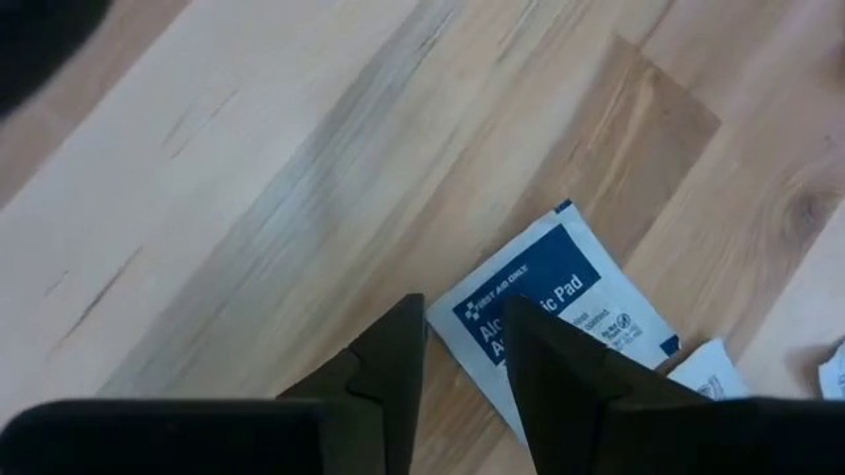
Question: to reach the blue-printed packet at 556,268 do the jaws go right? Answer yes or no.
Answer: yes

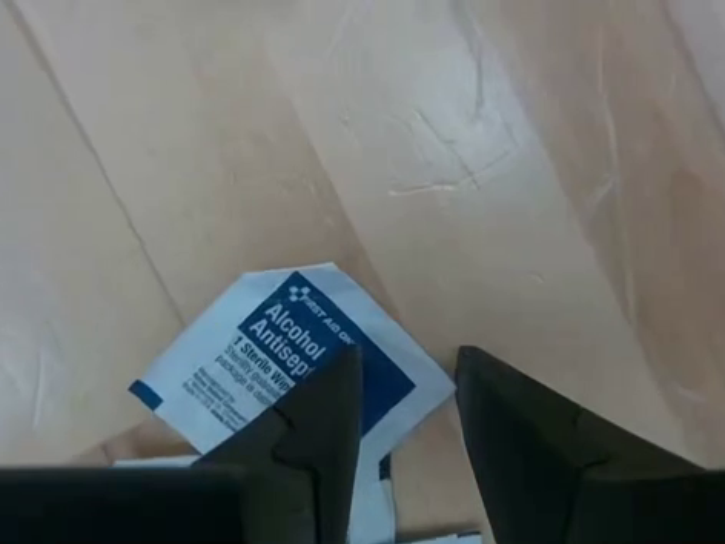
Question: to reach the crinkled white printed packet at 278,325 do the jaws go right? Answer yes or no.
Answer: no

